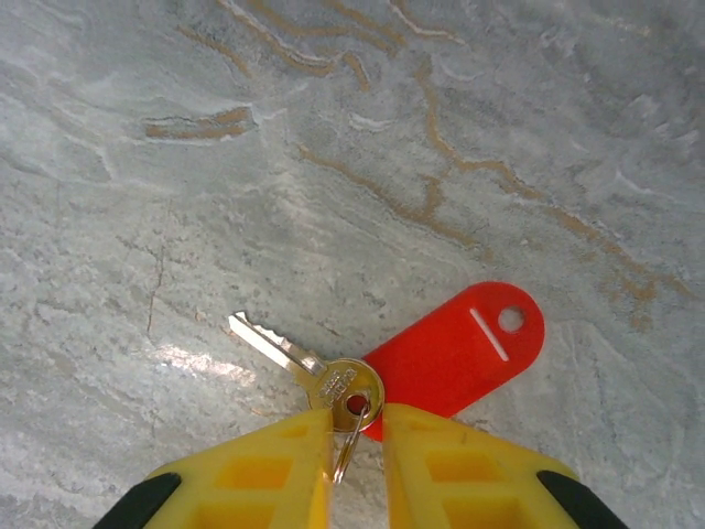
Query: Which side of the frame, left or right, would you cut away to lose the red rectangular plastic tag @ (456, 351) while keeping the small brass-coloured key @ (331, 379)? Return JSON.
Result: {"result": "right"}
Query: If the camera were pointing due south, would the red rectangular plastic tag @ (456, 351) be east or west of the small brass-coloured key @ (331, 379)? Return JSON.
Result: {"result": "west"}
